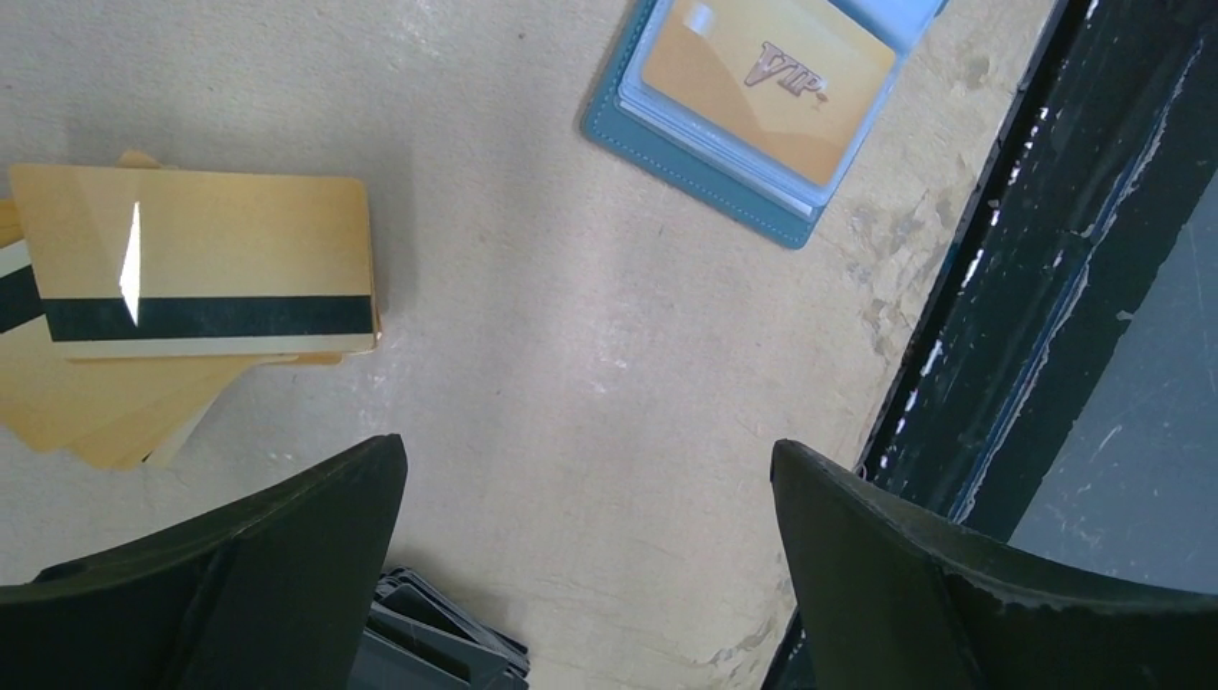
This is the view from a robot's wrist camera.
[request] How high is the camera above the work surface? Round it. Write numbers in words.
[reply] Twenty-three centimetres
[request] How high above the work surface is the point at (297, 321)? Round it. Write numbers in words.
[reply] Three centimetres
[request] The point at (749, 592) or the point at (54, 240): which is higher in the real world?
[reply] The point at (54, 240)
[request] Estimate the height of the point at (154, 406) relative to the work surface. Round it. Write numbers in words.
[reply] Three centimetres
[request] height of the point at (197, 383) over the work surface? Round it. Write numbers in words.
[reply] Three centimetres
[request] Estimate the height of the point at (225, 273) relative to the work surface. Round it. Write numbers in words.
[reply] Three centimetres
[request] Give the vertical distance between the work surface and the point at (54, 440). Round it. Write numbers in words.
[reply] Three centimetres
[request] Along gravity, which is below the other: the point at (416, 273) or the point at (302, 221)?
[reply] The point at (416, 273)
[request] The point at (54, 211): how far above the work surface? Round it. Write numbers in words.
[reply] Three centimetres
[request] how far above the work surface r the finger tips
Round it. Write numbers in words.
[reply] Ten centimetres
